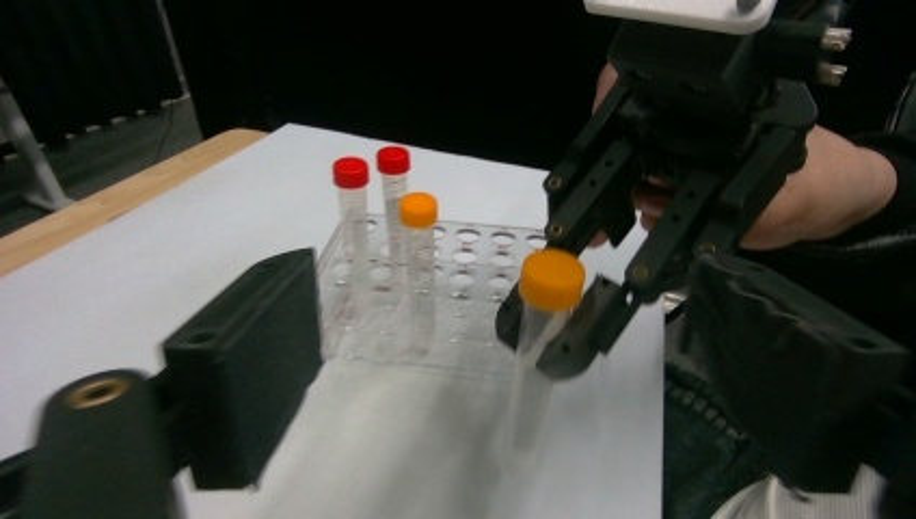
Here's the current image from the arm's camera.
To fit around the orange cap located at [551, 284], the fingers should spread 2.0 cm.
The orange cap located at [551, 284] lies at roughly 14.9 cm from the camera.
